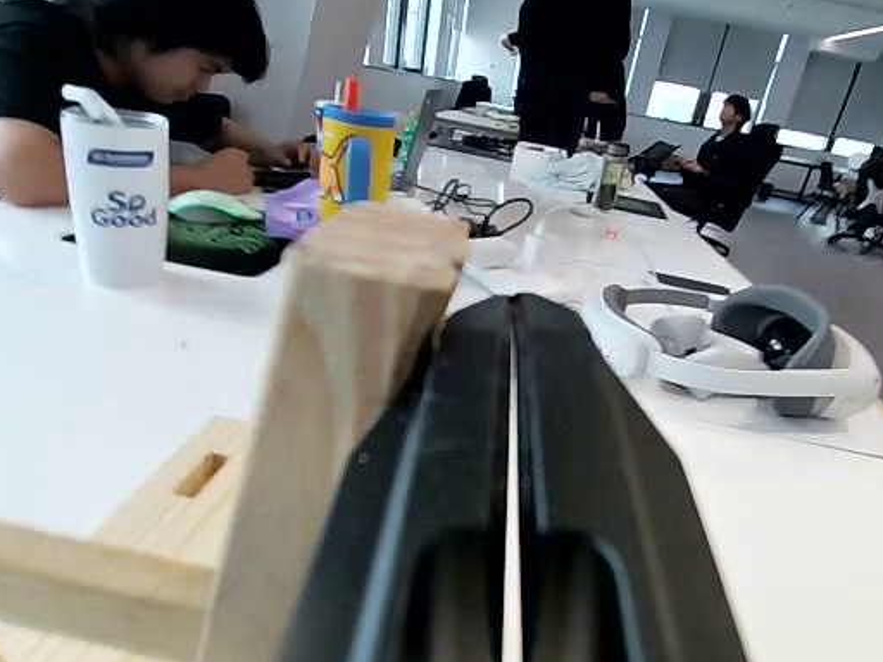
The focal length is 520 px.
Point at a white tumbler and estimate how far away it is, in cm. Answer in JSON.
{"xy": [116, 164], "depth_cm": 49.2}
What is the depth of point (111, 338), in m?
0.439
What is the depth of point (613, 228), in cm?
122.3
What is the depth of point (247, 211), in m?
0.777
